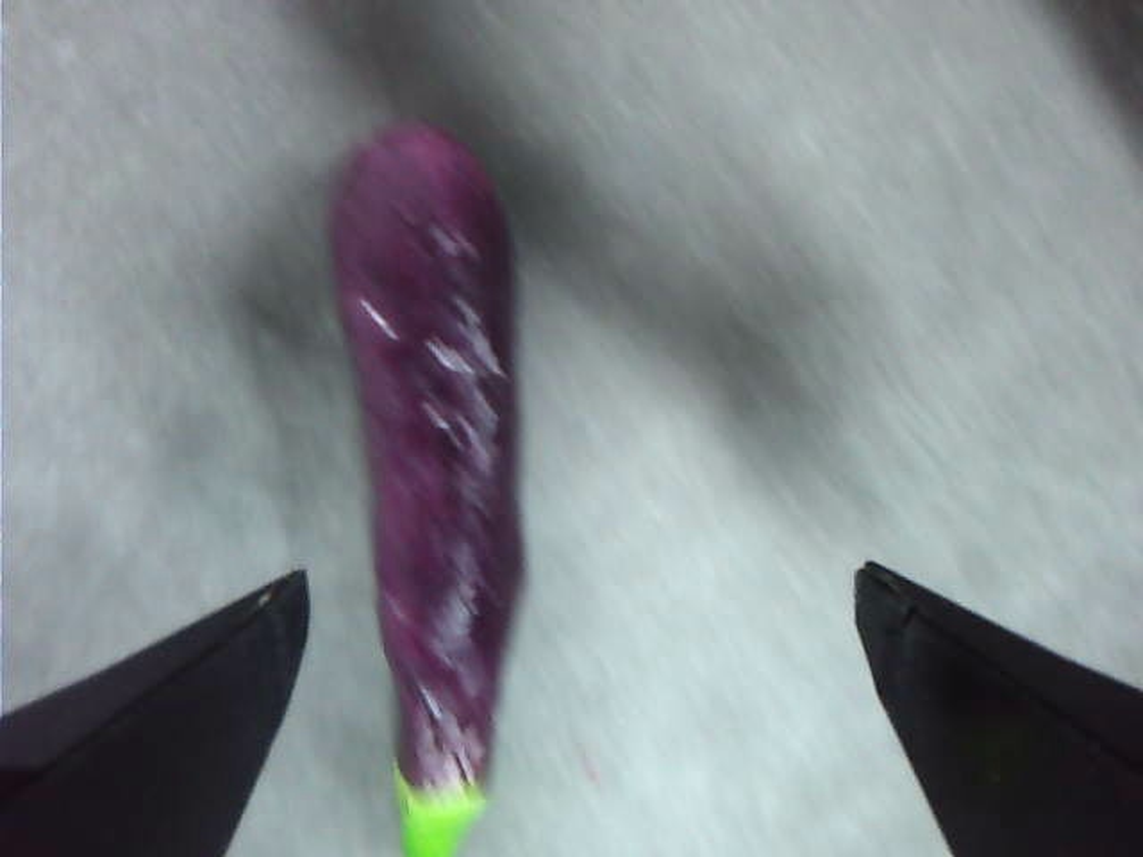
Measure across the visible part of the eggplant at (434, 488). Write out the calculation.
Physical span ≈ 3.3 cm
Opposite edges: (371, 496), (516, 479)
Span in the image = √((516 - 371)² + (496 - 479)²) = 146 px
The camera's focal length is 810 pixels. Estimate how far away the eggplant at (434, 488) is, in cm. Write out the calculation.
Depth = focal length × physical span / span in the image = 810 × 3.3 / 146 = 18.3 cm
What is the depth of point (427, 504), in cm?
17.8
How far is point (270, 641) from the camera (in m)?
0.114
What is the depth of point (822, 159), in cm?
20.5
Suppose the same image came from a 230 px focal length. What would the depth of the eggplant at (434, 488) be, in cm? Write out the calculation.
Depth = focal length × physical span / span in the image = 230 × 3.3 / 146 = 5.2 cm
